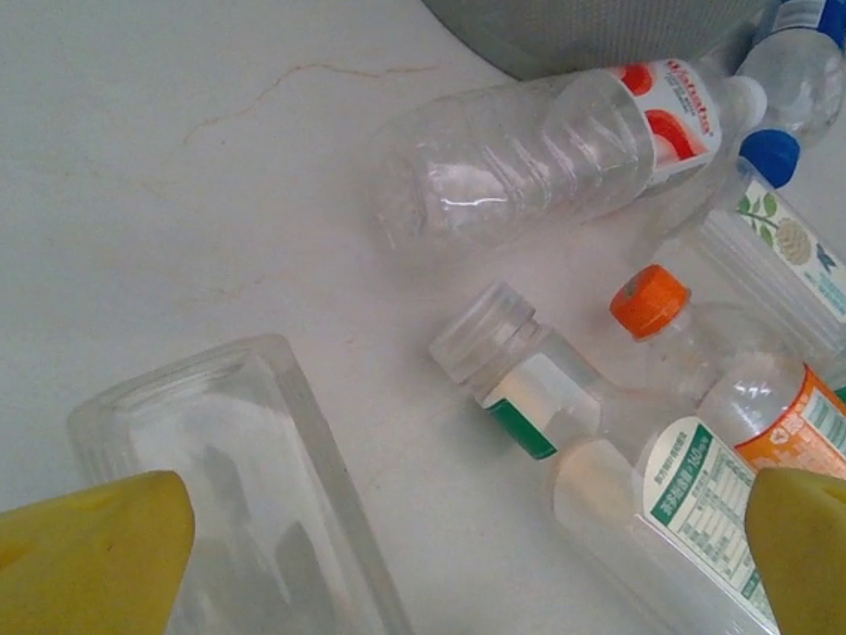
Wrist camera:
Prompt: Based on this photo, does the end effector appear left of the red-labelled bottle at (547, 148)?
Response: Yep.

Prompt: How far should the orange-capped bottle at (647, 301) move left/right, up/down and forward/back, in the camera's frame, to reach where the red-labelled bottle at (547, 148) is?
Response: Left by 4.4 centimeters, up by 5.8 centimeters, back by 1.9 centimeters.

